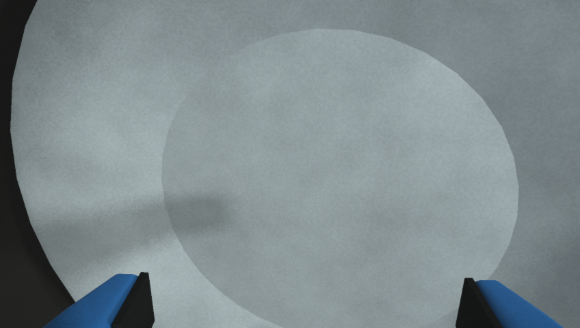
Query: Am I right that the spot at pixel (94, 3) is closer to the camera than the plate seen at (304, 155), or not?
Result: yes
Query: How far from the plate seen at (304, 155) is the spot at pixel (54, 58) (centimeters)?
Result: 8.3
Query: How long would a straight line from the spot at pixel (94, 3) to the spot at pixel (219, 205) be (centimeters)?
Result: 7.8
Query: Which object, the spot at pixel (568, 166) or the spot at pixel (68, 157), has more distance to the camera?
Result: spot at pixel (68, 157)
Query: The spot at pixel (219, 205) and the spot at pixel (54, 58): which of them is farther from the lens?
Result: spot at pixel (219, 205)
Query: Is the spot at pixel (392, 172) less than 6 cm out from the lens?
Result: no
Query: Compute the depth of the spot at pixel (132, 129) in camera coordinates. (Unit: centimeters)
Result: 15.0
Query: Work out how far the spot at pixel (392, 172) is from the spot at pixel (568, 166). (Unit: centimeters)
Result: 5.0
